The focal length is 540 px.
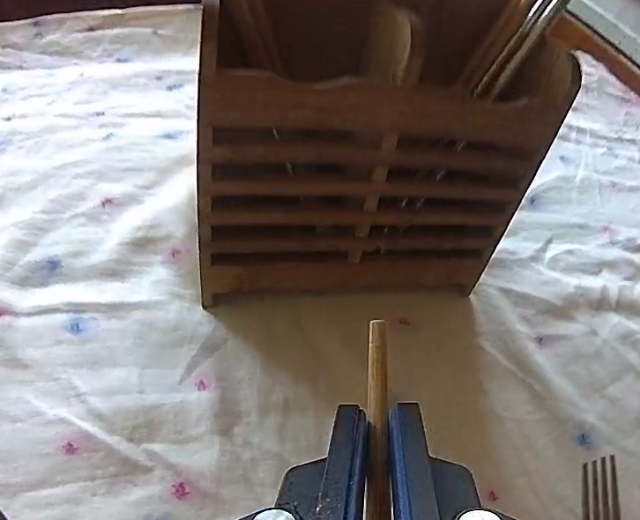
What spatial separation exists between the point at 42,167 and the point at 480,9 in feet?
0.843

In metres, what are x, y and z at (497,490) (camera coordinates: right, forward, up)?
(0.073, 0.204, -0.096)

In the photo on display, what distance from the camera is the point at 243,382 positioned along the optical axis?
222 millimetres

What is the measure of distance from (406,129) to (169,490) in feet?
0.527

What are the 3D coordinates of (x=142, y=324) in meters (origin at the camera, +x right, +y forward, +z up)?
(-0.080, 0.234, -0.028)

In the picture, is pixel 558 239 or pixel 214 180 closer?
pixel 214 180

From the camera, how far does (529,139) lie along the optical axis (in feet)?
0.688

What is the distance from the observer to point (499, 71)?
0.220m

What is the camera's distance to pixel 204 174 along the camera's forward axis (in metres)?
0.197

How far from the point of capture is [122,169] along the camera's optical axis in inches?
11.94

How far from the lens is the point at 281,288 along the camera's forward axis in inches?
10.29

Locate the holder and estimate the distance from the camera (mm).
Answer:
(363, 197), 220 mm

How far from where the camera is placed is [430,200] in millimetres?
231

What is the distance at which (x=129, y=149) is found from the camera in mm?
317

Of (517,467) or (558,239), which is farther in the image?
(558,239)

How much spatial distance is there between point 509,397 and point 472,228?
0.081 meters

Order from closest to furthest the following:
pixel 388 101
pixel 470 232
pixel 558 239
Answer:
pixel 388 101, pixel 470 232, pixel 558 239

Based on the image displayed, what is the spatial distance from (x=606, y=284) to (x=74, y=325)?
0.299 m

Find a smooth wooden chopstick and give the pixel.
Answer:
(378,497)
